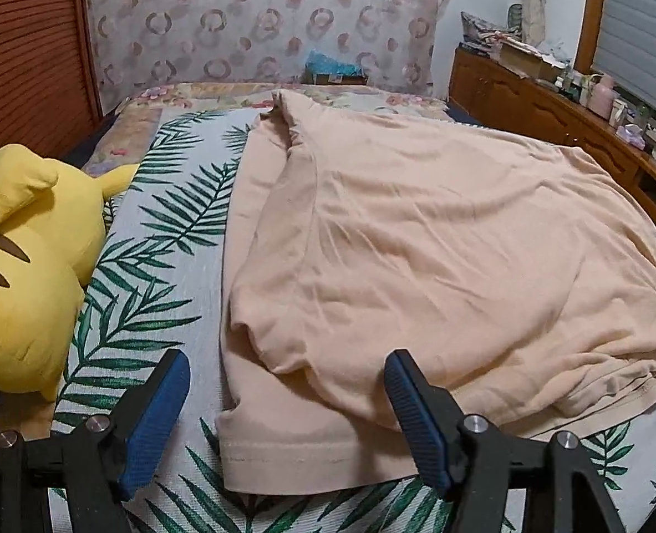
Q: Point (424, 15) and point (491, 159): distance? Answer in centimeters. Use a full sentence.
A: From point (424, 15) to point (491, 159) it is 198.5 centimeters.
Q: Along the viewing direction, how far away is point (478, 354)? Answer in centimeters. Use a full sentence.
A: The range from the camera to point (478, 354) is 14.0 centimeters.
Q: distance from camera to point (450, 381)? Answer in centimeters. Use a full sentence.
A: Seen from the camera, point (450, 381) lies at a depth of 13.3 centimeters.
